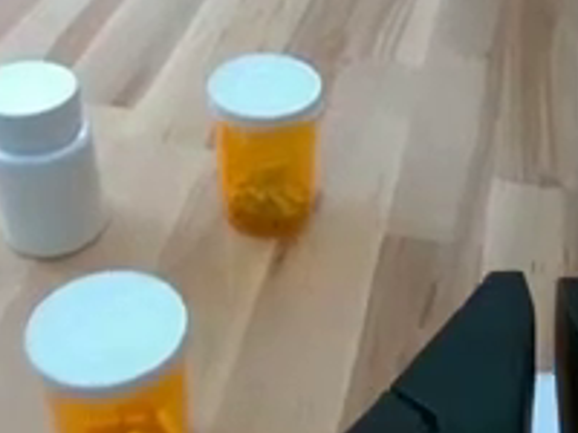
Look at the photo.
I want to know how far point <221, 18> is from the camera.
54.6 cm
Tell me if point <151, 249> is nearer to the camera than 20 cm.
no
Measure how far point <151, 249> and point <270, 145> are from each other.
6.8 cm
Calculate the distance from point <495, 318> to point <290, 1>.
49.1 cm
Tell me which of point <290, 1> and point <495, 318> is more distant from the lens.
point <290, 1>
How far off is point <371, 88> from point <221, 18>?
10.6 cm
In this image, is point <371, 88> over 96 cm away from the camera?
no
